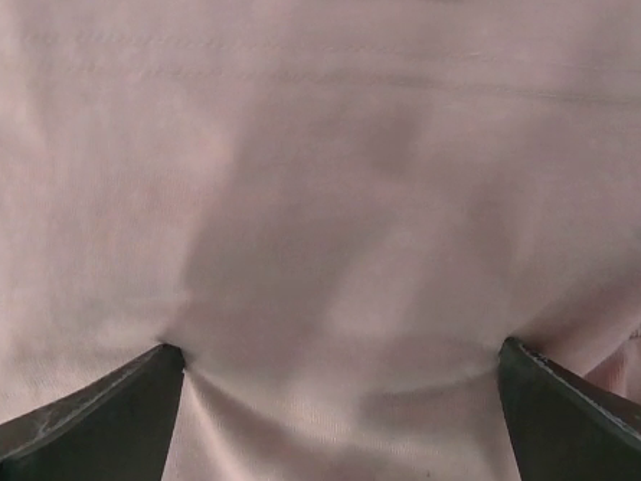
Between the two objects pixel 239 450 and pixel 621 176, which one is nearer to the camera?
pixel 621 176

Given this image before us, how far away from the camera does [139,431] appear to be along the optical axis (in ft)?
0.386

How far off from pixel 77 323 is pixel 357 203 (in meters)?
0.079

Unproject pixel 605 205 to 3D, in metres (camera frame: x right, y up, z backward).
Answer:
(0.067, 0.008, -0.129)

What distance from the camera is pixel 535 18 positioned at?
124 millimetres

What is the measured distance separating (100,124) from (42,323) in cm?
5.4

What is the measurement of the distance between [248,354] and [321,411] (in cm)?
2.5

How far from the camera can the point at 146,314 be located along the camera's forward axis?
0.478 ft

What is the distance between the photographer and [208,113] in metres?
0.137

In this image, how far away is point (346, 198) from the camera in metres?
0.136

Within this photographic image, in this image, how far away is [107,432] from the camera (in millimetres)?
103

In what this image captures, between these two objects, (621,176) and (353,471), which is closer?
(621,176)

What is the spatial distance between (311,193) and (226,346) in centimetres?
4.6

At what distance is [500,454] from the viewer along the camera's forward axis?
0.477 feet

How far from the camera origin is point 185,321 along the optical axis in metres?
0.145

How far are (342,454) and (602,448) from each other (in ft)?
0.260

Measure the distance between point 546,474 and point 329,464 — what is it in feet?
0.202

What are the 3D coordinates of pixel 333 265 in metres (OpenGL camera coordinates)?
(0.003, -0.006, -0.139)

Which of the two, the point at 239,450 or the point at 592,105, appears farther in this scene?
the point at 239,450

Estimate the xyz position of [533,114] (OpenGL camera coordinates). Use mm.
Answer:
(49, 29, -129)

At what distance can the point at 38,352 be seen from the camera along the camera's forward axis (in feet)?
0.498
